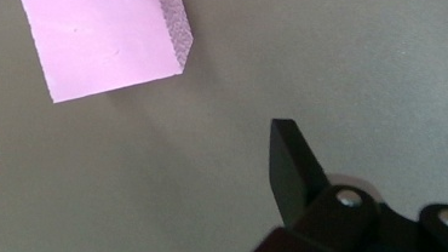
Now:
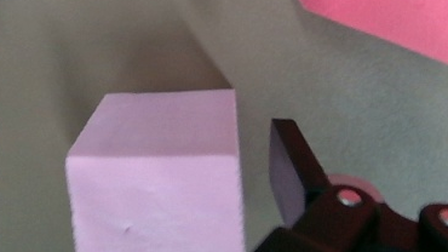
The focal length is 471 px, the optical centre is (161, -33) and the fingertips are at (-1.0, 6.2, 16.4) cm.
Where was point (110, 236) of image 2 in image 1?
[64, 40]
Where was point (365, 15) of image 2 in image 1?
out of view
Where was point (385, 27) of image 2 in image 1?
out of view
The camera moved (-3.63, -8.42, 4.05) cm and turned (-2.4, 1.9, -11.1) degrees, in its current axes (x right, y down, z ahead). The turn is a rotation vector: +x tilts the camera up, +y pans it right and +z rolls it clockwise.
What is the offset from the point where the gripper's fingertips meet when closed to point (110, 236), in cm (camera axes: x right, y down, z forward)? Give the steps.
Match in image 1: (64, 40)
Lens distortion: small
With the camera's turn undone = (64, 40) rotated by (2.4, -1.9, 11.1) degrees = (38, -1)
Disparity in y = -1 - 236 = -237 px
Pixels from centre = -1 - (-33) = 32 px
Depth = (focal length * move down - pixels from centre * move ahead) / disparity = (471 * (-8.42) - 32 * 4.05) / (-237) = (-3965.82 - 129.6) / (-237) = -4095.42 / (-237) = 17.3 cm
Right of the camera = (x - centre x) * depth / focal length = (110 - 161) * 17.3 / 471 = -1.9 cm
Down from the camera = (y - centre y) * depth / focal length = (236 - (-33)) * 17.3 / 471 = 9.9 cm
Offset = (right, down, depth) - fingertips = (-1.9, 9.9, 17.3) - (-1.0, 6.2, 16.4) = (-0.9, 3.7, 0.9) cm
If I closed now, would that point be between the fingertips? no
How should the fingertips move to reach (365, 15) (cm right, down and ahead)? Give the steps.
Match in image 1: out of view, so can't triangulate
Estimated depth ~ 14.6 cm
Right of the camera = (x - centre x) * depth / focal length = (365 - 161) * 14.6 / 471 = 6.3 cm
Down from the camera = (y - centre y) * depth / focal length = (15 - (-33)) * 14.6 / 471 = 1.5 cm
Offset = (right, down, depth) - fingertips = (6.3, 1.5, 14.6) - (-1.0, 6.2, 16.4) = (7.3, -4.7, -1.8) cm
If I closed now, would that point be between the fingertips? no
